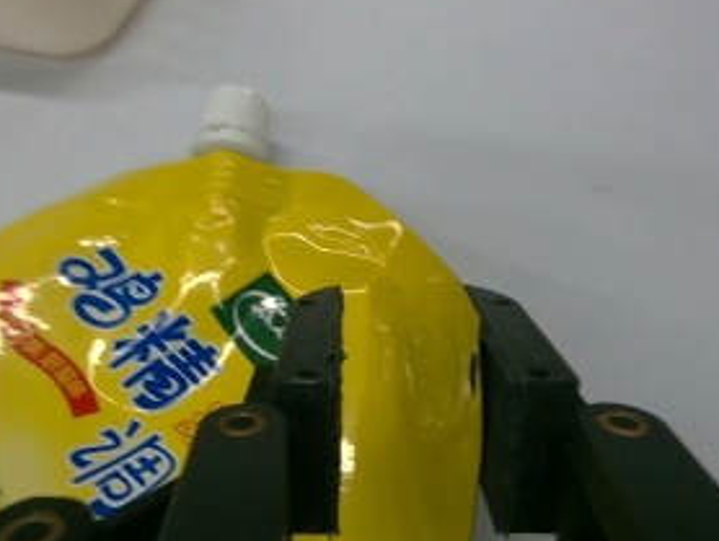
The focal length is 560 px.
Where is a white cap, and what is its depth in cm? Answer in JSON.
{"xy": [239, 112], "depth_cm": 15.6}
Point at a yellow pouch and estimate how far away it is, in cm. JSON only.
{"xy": [21, 376], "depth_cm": 12.8}
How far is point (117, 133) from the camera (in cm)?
18.4
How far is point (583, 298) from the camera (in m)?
0.143
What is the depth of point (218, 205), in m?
0.149
